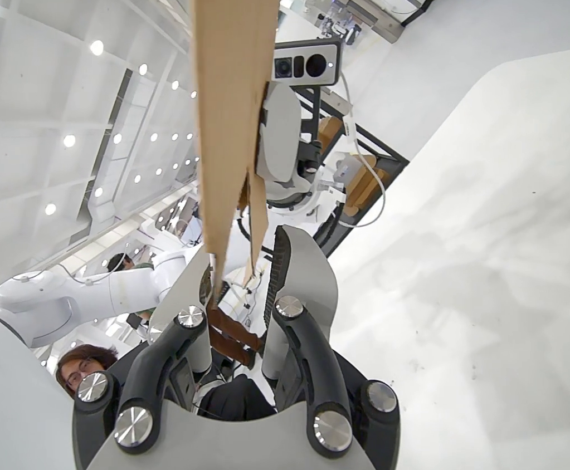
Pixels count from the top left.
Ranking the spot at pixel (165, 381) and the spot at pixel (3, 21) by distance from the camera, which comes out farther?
The spot at pixel (3, 21).
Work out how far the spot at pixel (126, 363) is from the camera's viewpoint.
0.07 metres.
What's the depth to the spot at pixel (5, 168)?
2.78 metres.
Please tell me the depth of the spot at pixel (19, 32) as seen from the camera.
2.38 metres.
